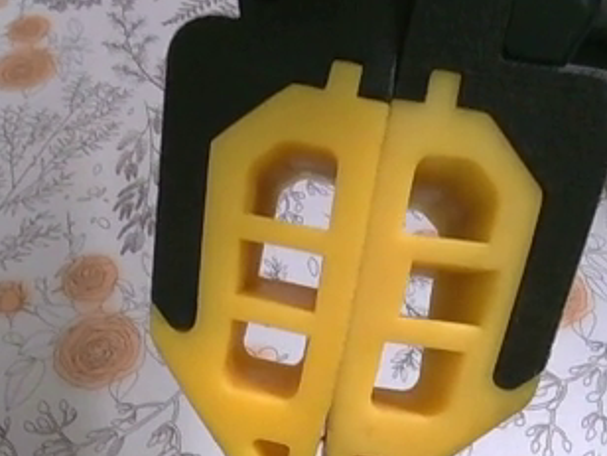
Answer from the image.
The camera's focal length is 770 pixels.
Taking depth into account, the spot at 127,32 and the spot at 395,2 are 43 cm apart.
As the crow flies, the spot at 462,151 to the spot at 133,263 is 30 cm.
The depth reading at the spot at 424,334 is 10 cm.
